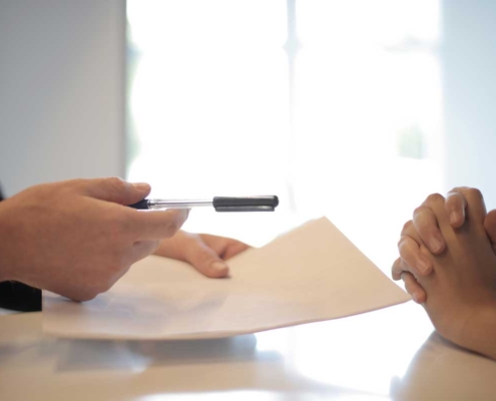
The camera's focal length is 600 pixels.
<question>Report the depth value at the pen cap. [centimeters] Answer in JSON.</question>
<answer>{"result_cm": 52.6}</answer>
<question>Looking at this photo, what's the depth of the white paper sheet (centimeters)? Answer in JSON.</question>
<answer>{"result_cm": 51.0}</answer>
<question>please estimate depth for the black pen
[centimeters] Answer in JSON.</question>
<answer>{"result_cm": 52.2}</answer>
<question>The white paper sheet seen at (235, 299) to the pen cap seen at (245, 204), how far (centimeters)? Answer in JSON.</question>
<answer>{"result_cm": 8.2}</answer>
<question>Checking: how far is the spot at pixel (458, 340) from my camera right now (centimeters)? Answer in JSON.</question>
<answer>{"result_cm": 47.0}</answer>
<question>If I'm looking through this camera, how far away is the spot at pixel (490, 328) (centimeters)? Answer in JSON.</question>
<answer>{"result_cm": 46.2}</answer>
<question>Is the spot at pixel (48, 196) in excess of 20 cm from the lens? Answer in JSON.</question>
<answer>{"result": true}</answer>
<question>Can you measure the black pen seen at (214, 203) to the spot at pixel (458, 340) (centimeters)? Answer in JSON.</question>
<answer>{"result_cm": 22.6}</answer>
